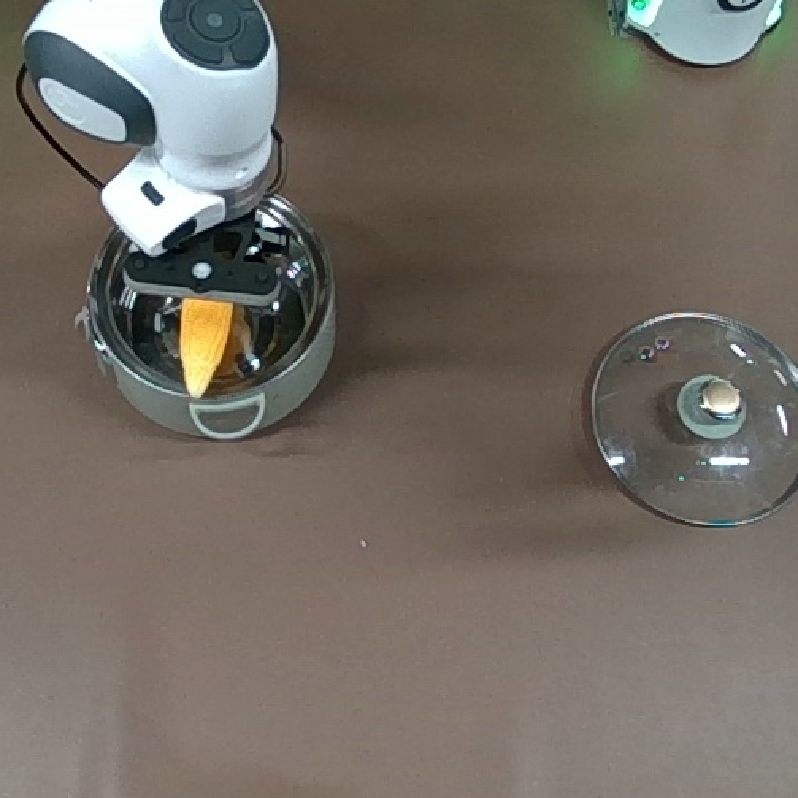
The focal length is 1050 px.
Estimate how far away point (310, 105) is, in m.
1.237
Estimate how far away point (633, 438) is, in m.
1.093
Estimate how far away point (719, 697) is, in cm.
100.7
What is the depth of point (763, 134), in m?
1.217
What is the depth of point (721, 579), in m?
1.046
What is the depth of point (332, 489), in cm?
108.4
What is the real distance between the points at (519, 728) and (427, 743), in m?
0.089
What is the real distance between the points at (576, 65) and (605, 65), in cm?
3.5
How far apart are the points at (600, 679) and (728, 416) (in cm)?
29.6
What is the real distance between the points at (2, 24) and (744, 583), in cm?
106.3
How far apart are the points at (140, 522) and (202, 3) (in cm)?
58.1
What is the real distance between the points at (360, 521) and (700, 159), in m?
0.586
